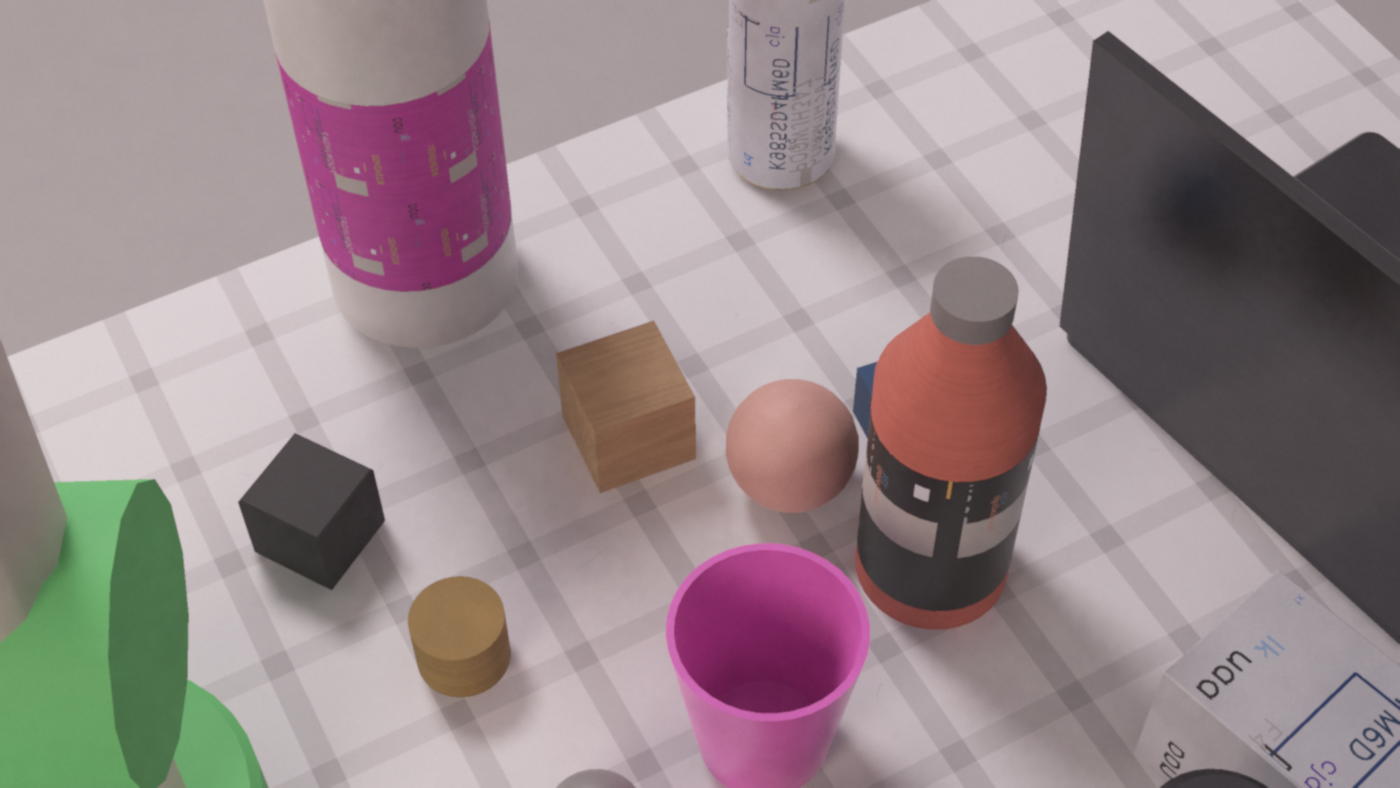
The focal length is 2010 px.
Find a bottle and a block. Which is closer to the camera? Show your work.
Bottle: pixel (949, 452), depth ≈ 73.2 cm
Block: pixel (627, 406), depth ≈ 84.6 cm
Comparison: 73.2 < 84.6
Closer to the camera: bottle
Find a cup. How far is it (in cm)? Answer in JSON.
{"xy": [766, 661], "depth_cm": 80.5}
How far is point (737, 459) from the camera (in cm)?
83.9
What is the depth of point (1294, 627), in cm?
75.6
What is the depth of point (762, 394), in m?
0.841
